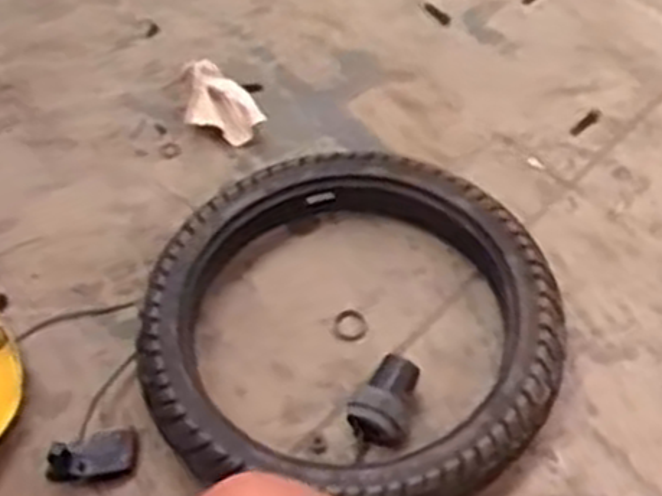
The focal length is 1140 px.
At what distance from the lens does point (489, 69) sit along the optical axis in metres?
1.210

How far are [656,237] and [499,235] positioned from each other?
16.5 cm

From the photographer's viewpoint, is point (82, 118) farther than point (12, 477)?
Yes

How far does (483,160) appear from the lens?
3.761ft

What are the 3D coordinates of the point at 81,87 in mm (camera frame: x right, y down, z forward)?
(-263, -170, 1191)

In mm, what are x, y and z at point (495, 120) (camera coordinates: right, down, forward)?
(167, -130, 1172)

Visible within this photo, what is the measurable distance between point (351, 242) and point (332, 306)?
0.069 meters

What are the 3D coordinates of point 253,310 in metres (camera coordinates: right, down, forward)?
(-0.072, 0.058, 1.055)

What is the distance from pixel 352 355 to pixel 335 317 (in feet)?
0.131

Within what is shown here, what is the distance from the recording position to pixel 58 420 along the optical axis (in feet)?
3.246

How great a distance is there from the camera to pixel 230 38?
1.220 m

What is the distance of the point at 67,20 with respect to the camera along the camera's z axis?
3.983 feet

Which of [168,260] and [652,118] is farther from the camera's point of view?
[652,118]

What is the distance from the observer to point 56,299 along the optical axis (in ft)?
3.444

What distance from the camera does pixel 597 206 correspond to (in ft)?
3.661

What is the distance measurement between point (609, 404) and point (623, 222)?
0.627ft

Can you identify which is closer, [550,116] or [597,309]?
[597,309]

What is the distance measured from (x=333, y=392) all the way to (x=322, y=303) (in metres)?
0.087

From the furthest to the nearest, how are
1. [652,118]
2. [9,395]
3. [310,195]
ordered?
[652,118] → [310,195] → [9,395]

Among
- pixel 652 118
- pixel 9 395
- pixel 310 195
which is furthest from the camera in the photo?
pixel 652 118

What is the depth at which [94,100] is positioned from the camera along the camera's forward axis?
117.5 centimetres

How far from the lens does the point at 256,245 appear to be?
107.2 cm

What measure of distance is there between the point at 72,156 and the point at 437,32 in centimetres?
41.2
